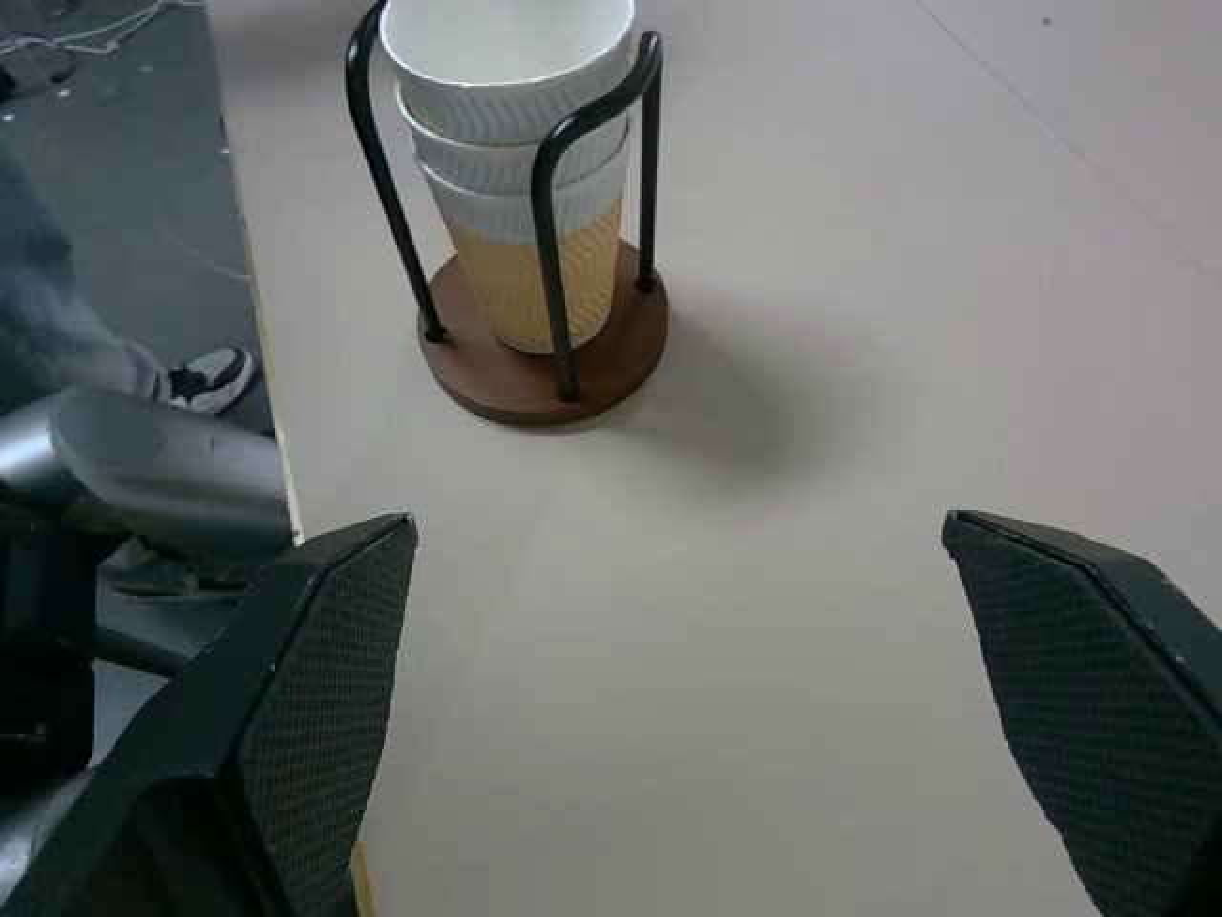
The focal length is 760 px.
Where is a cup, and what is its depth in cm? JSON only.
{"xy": [499, 86], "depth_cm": 18.9}
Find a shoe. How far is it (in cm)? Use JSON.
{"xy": [214, 381], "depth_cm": 119.6}
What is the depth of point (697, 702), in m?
0.23
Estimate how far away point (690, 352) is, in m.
0.30
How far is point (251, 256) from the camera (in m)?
0.34
